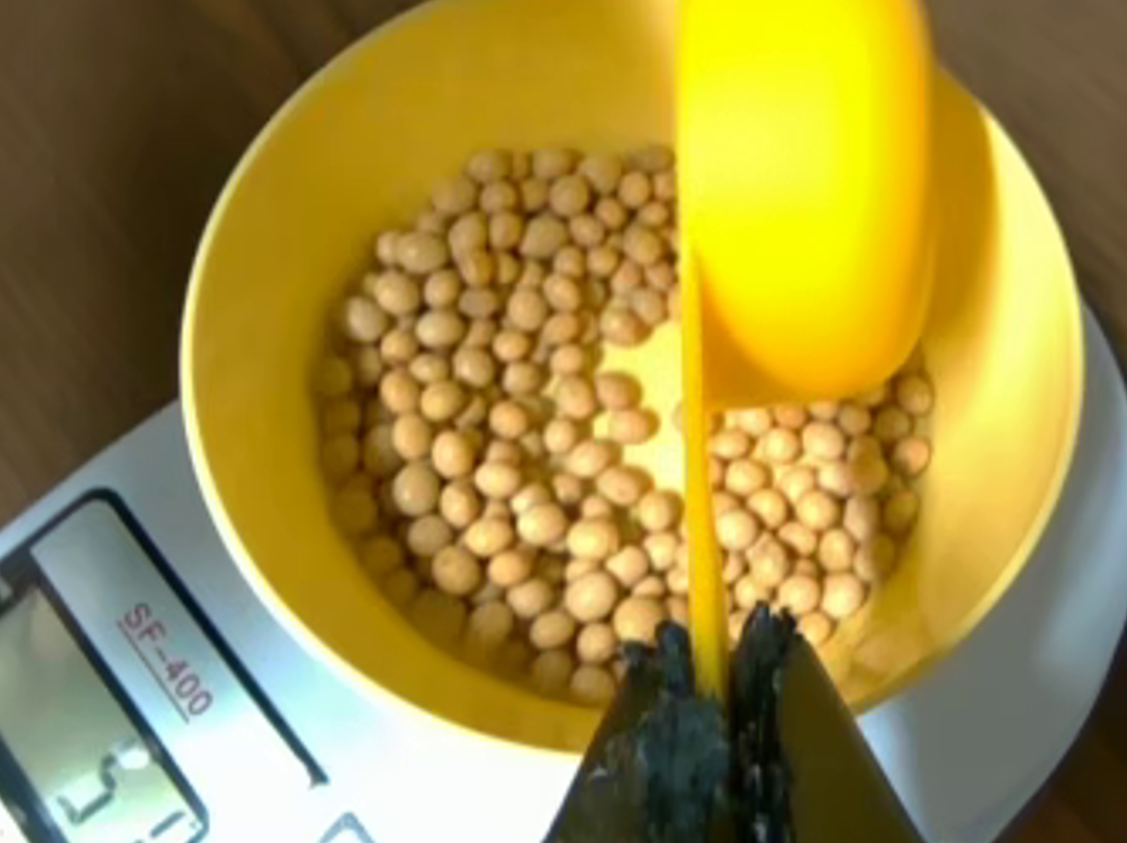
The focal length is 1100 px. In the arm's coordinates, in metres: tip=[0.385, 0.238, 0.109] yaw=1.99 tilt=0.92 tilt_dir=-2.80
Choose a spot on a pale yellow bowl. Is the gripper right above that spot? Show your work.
Pale yellow bowl: pixel (248, 322)
Going straight down, the gripper lands at: (629, 838)
Gap right in the picture: about -0.059 m
Gap up in the picture: about 0.061 m
Picture right, in the arm's axes = (cos(yaw), sin(yaw)) = (cos(1.99), sin(1.99)) = (-0.407, 0.913)
Picture up, in the arm's axes = (-sin(yaw), cos(yaw)) = (-0.913, -0.407)
Move = gap right * picture right + gap up * picture up = -0.059 * (-0.407, 0.913) + 0.061 * (-0.913, -0.407) = (-0.032, -0.079) m
Goal = tip + move = (0.385, 0.238) + (-0.032, -0.079) = (0.353, 0.159) m
Length of the move = sqrt((-0.032)^2 + (-0.079)^2) = 0.085 m
Lined up (within 0.02 m)? 0.085 >= 0.02, so no
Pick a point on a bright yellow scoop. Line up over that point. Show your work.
Bright yellow scoop: pixel (808, 150)
Going straight down, the gripper lands at: (629, 838)
Gap right in the picture: about 0.013 m
Gap up in the picture: about 0.064 m
Picture right, in the arm's axes = (cos(yaw), sin(yaw)) = (cos(1.99), sin(1.99)) = (-0.407, 0.913)
Picture up, in the arm's axes = (-sin(yaw), cos(yaw)) = (-0.913, -0.407)
Move = gap right * picture right + gap up * picture up = 0.013 * (-0.407, 0.913) + 0.064 * (-0.913, -0.407) = (-0.064, -0.014) m
Goal = tip + move = (0.385, 0.238) + (-0.064, -0.014) = (0.321, 0.224) m
Length of the move = sqrt((-0.064)^2 + (-0.014)^2) = 0.066 m
Lined up before the move (within 0.02 m)? 0.066 >= 0.02, so no
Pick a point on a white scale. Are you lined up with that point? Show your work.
White scale: pixel (62, 726)
Going straight down, the gripper lands at: (629, 838)
Gap right in the picture: about -0.094 m
Gap up in the picture: about 0.015 m
Picture right, in the arm's axes = (cos(yaw), sin(yaw)) = (cos(1.99), sin(1.99)) = (-0.407, 0.913)
Picture up, in the arm's axes = (-sin(yaw), cos(yaw)) = (-0.913, -0.407)
Move = gap right * picture right + gap up * picture up = -0.094 * (-0.407, 0.913) + 0.015 * (-0.913, -0.407) = (0.025, -0.092) m
Goal = tip + move = (0.385, 0.238) + (0.025, -0.092) = (0.410, 0.146) m
Length of the move = sqrt(0.025^2 + (-0.092)^2) = 0.095 m
Lined up (within 0.02 m)? 0.095 >= 0.02, so no
